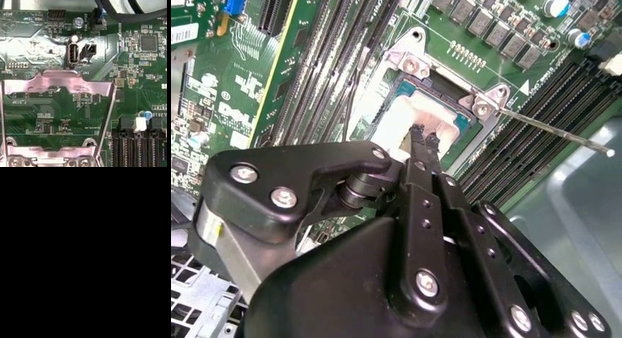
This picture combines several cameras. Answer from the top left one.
Q1. distance from the spot at pixel [146, 50] to the spot at pixel [78, 115], in m? No need to be exact. Format: JSON
A1. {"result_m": 0.07}

Q2. How far away from the viewer does the spot at pixel [146, 50] sit, in m? No need to be exact. Format: JSON
A2. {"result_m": 0.21}

Q3. How far apart, point to point, are the spot at pixel [84, 98] and the spot at pixel [159, 115], in m? No need to be exact. Format: JSON
A3. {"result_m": 0.06}

Q4. depth from camera for the spot at pixel [138, 58]
Give it in m. No need to be exact. Format: JSON
A4. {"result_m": 0.20}

Q5. Estimate the distance between the camera and the spot at pixel [84, 98]. Give it in m. No need to be exact. Format: JSON
A5. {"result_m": 0.19}

